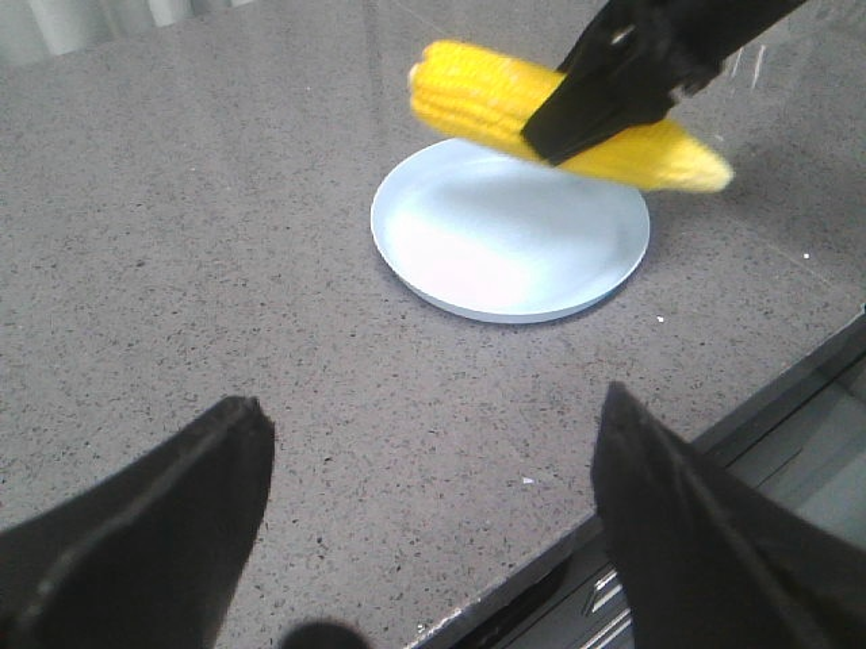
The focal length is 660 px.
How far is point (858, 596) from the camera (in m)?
0.063
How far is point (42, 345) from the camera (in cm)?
39.8
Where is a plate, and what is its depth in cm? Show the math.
Position in the image: (501, 237)
Endpoints: (372, 203), (629, 274)
Span in the image = √((629 − 372)² + (274 − 203)²) = 267 px
Actual span ≈ 17.2 cm
Distance = focal length × actual span ÷ span in the image = 660 × 17.2 ÷ 267 = 42.5 cm
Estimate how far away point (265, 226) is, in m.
0.464
